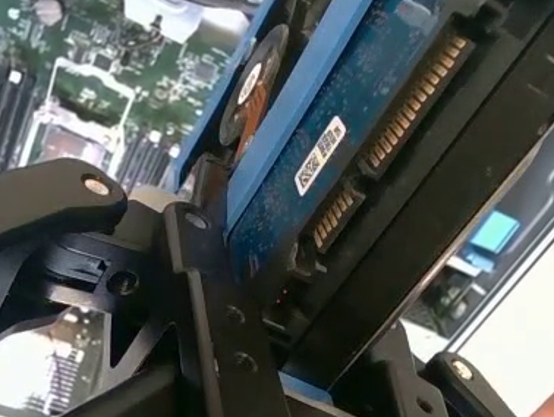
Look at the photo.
### The spot at x=415, y=408 to the disk located at x=390, y=134, how far?
Options: 3.2 cm | 4.5 cm
4.5 cm

### For the disk located at x=390, y=134 and the spot at x=293, y=27, whose distance to the camera is larger?
Options: the spot at x=293, y=27 | the disk located at x=390, y=134
the spot at x=293, y=27

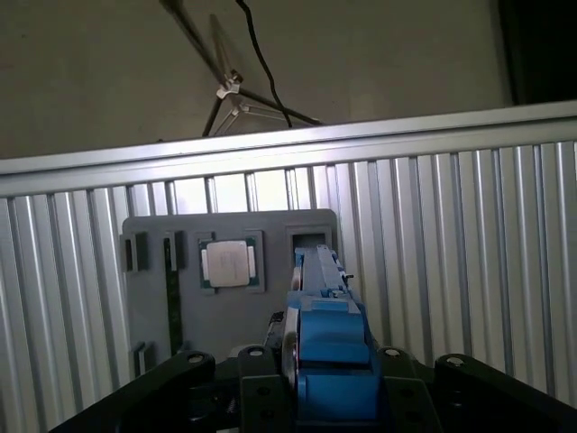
### The spot at x=243, y=142 to the fixture located at x=154, y=298, how far?
Options: 9.1 cm | 17.2 cm
17.2 cm

### For the spot at x=243, y=142 and the spot at x=371, y=20, whose distance to the camera is larger?
Options: the spot at x=243, y=142 | the spot at x=371, y=20
the spot at x=371, y=20

